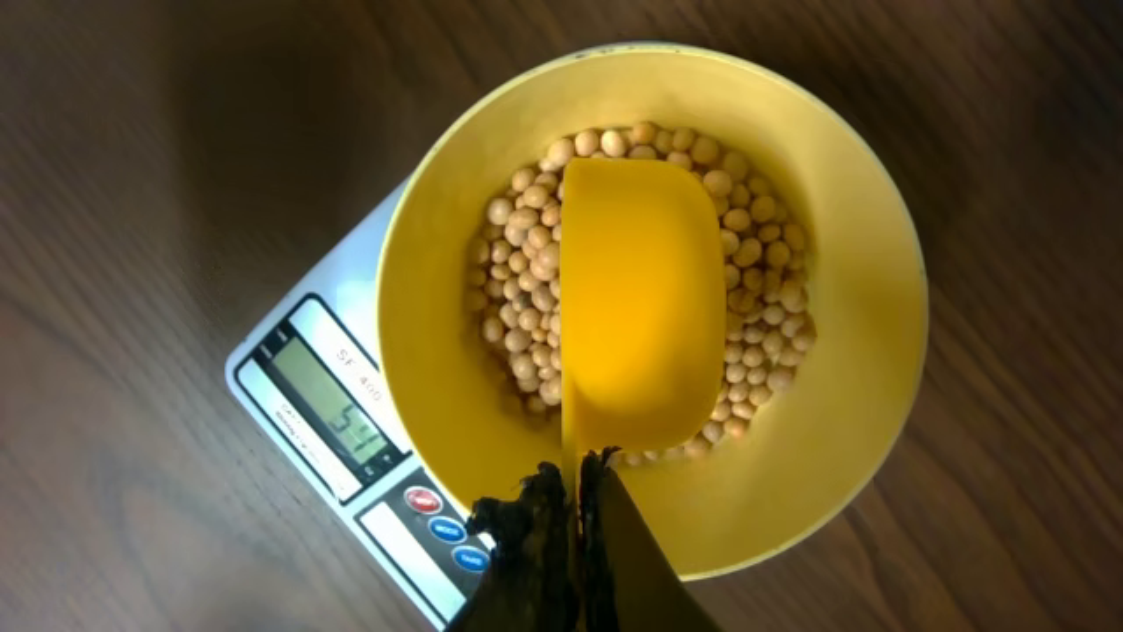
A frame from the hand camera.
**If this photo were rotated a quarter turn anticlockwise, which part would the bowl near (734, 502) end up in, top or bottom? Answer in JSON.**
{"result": "top"}

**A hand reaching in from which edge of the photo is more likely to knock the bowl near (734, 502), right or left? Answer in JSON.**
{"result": "right"}

